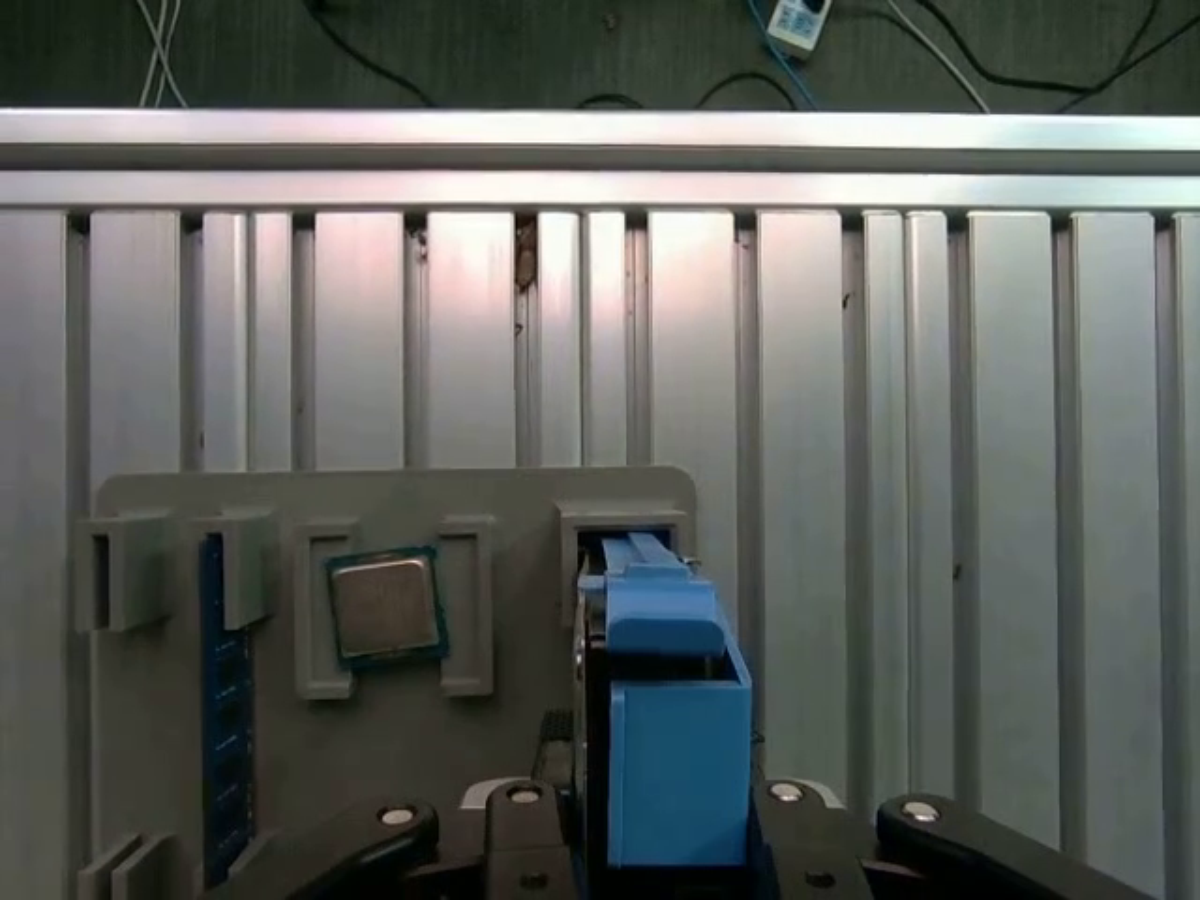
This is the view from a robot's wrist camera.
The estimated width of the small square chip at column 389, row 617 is 3.4 cm.
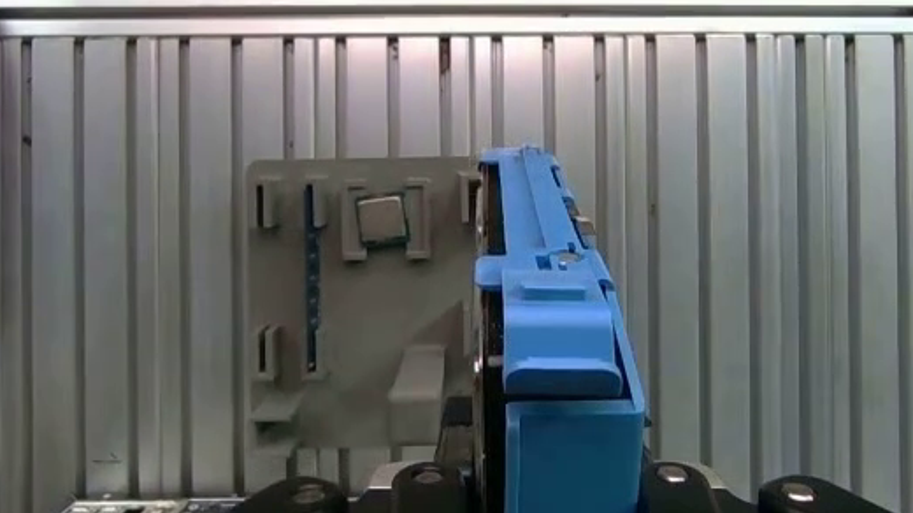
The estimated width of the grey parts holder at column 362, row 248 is 16.3 cm.
